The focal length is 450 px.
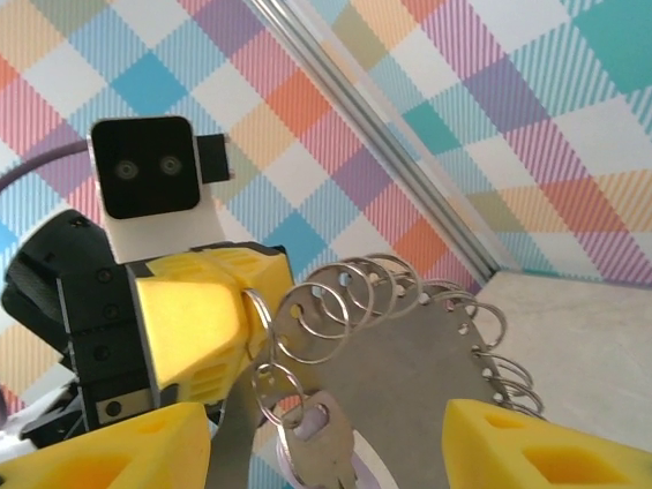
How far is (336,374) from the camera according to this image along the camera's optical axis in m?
0.138

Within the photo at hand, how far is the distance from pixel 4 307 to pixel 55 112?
556 millimetres

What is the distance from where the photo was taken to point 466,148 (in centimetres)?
68.4

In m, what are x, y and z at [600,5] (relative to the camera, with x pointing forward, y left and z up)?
(0.391, -0.233, 0.203)

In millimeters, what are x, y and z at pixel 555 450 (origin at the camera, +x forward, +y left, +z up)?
(70, -36, -32)

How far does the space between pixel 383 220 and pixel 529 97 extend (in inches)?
14.66

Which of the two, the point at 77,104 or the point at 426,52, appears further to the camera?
the point at 77,104

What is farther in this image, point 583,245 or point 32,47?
point 32,47

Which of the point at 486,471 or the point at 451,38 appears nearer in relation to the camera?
the point at 486,471

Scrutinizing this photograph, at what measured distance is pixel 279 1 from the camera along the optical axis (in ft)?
2.490

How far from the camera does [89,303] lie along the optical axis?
0.176 meters

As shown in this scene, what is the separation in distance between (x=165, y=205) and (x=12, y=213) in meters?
0.636

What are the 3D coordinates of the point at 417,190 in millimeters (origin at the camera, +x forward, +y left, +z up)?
(845, -168, 99)

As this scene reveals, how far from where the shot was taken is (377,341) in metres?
0.146

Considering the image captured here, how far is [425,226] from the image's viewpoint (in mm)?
875

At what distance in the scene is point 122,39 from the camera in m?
0.717

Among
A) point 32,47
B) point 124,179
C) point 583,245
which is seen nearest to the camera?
point 124,179

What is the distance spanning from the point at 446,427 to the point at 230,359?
0.063 metres

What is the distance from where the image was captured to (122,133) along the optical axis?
0.594ft

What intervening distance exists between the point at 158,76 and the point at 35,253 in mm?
585

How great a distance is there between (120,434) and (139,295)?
2.64 inches

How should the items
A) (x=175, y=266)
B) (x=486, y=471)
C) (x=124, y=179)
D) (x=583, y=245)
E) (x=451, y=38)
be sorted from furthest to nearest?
(x=583, y=245) > (x=451, y=38) > (x=124, y=179) > (x=175, y=266) > (x=486, y=471)

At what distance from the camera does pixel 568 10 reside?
1.360ft
